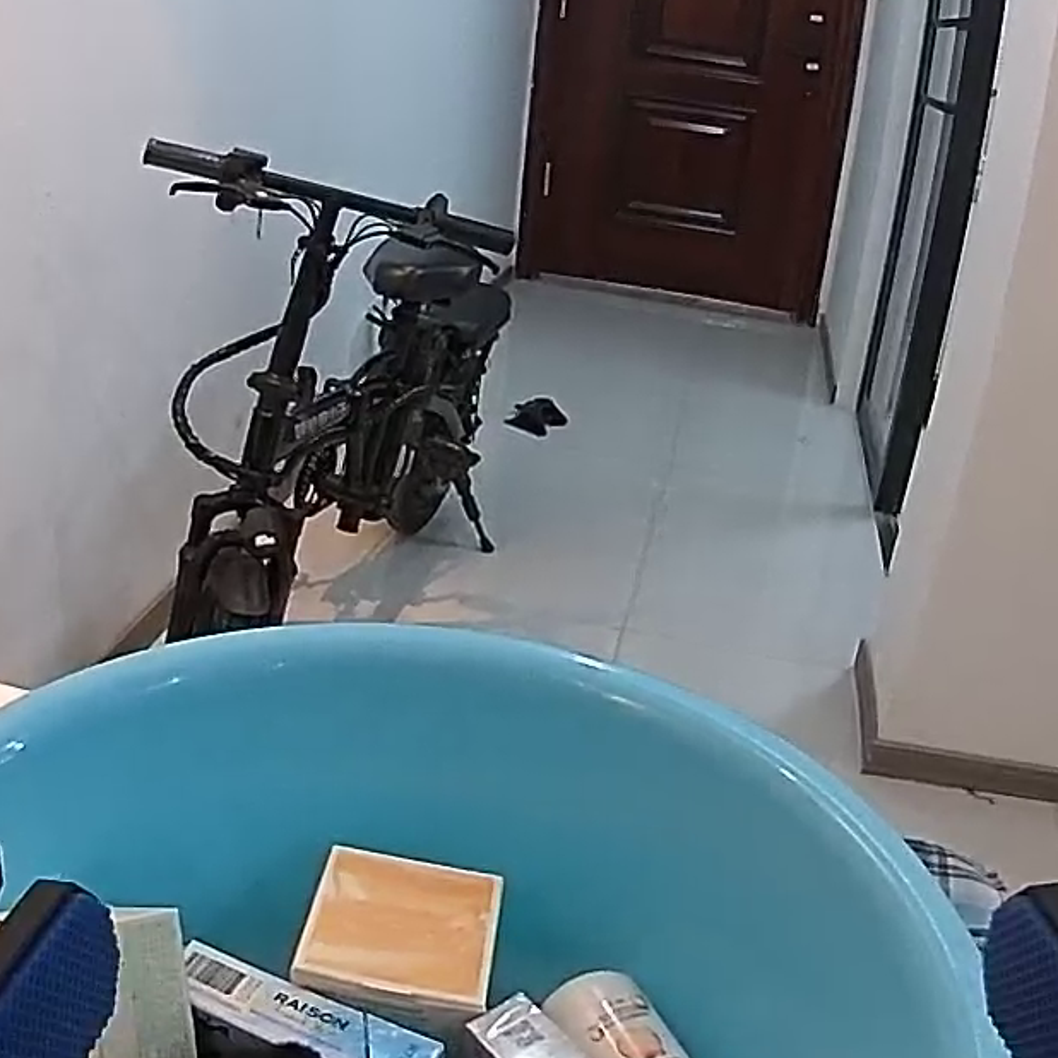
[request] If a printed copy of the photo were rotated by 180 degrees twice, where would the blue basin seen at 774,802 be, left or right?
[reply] Right
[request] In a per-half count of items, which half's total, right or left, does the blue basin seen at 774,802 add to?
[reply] Right
